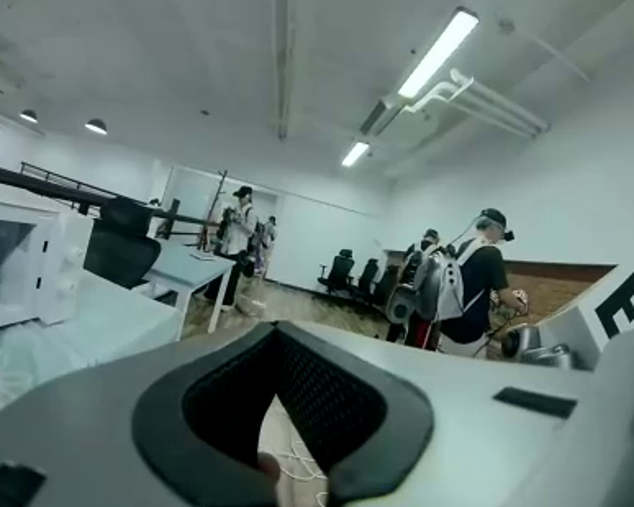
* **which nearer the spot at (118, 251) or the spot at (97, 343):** the spot at (97, 343)
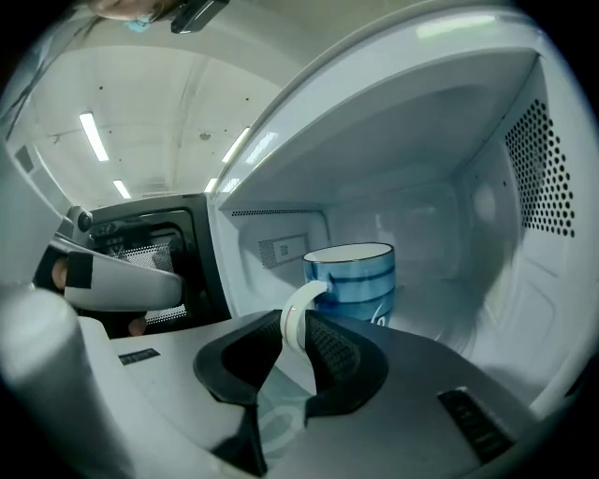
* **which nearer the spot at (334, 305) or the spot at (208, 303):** the spot at (334, 305)
